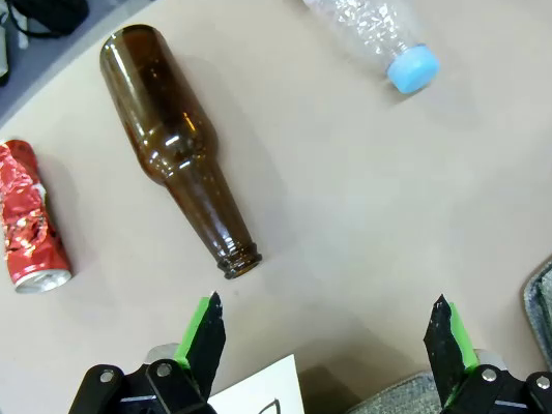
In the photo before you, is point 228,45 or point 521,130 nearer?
point 521,130

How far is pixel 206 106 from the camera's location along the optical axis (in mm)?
272

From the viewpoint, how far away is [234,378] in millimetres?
244

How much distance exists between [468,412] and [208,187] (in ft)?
0.60

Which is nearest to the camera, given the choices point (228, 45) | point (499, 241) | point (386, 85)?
point (499, 241)

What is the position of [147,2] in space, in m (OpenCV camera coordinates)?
(-0.571, -0.892, 1.413)

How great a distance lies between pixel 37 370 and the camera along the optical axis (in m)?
0.29

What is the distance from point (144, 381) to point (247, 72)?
228mm

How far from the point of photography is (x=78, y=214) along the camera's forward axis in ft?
0.95

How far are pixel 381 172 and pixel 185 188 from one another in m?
0.12

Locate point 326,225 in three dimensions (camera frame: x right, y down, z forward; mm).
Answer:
(33, 12, 242)

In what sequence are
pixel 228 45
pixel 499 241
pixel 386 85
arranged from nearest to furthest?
1. pixel 499 241
2. pixel 386 85
3. pixel 228 45

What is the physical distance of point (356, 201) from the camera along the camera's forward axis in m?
0.24

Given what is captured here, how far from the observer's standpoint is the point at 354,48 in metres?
0.25

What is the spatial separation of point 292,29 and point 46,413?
0.41m

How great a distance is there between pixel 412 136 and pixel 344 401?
18.4 cm

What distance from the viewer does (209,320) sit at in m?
0.13

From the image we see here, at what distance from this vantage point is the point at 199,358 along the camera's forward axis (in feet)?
0.38

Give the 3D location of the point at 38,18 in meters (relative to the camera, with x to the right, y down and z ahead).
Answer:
(-1.098, -0.866, 1.326)

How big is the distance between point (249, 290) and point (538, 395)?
196 millimetres

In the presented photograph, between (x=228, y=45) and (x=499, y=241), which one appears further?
(x=228, y=45)

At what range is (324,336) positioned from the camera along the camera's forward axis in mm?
234

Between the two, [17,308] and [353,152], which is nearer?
[353,152]
